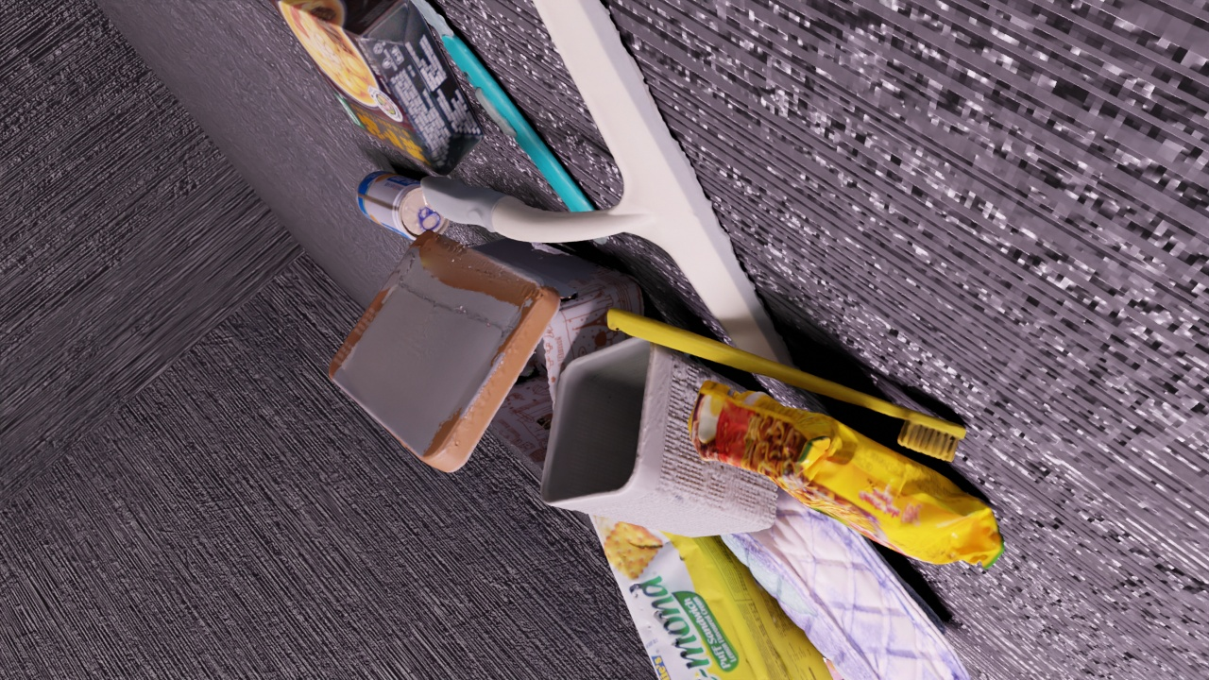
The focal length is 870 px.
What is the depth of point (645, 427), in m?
0.47
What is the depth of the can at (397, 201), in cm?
82.9
